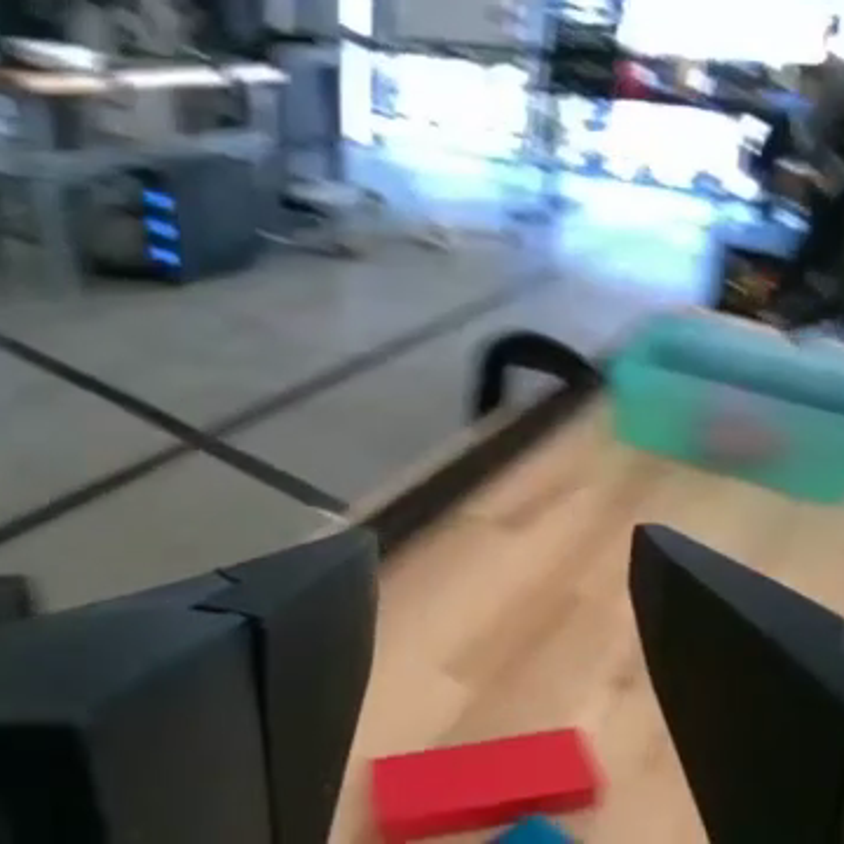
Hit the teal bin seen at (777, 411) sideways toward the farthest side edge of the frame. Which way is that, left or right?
left

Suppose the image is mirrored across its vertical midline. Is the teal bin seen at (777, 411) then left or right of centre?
left

